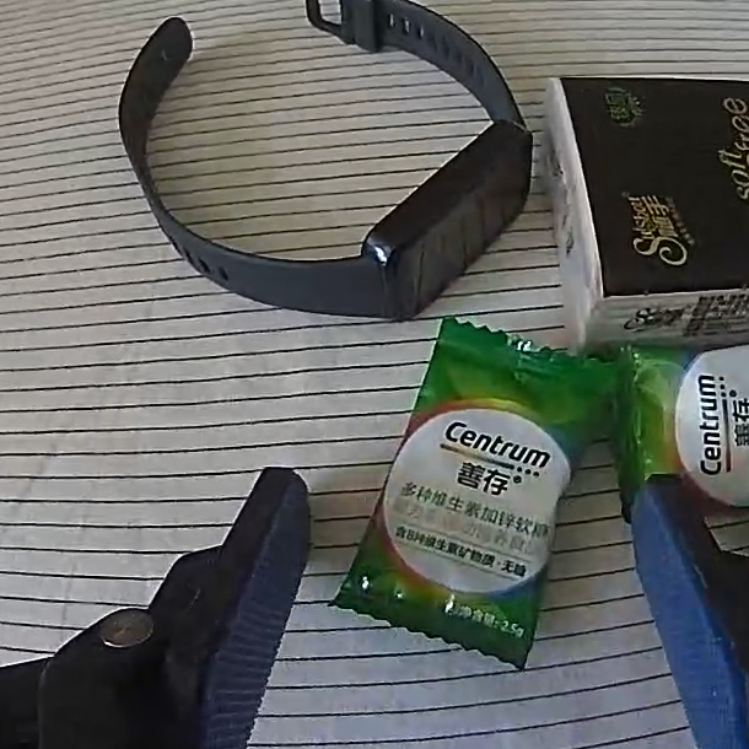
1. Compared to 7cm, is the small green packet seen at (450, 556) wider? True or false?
false
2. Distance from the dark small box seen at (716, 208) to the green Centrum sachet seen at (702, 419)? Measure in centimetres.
3.8cm
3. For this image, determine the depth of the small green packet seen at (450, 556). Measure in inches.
4.5in
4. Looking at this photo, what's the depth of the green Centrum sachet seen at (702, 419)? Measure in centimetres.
12.8cm
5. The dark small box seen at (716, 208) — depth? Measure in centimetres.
13.0cm
